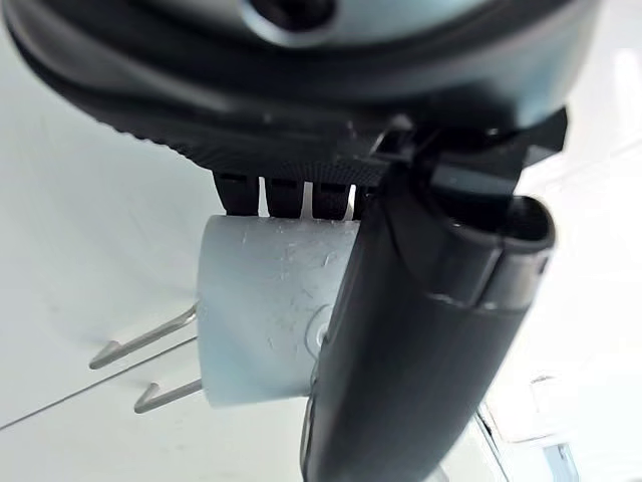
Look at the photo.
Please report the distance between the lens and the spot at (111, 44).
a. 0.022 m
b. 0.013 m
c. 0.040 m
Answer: c. 0.040 m
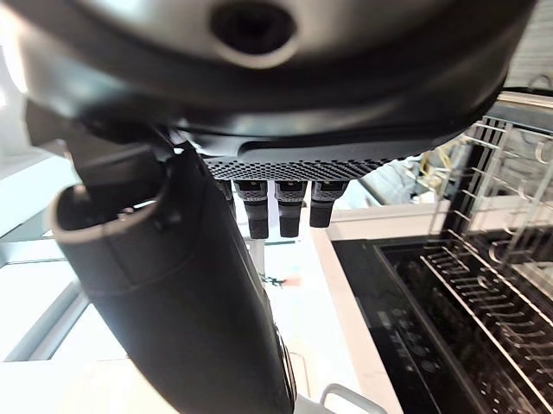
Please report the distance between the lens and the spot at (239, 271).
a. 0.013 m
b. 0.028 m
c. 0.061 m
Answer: c. 0.061 m
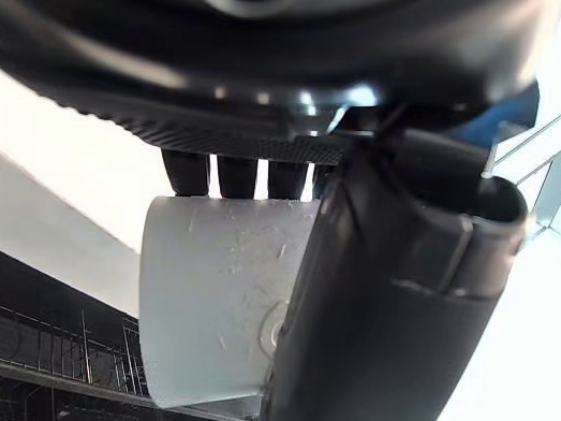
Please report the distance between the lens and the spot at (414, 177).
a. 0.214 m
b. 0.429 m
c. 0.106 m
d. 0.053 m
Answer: d. 0.053 m
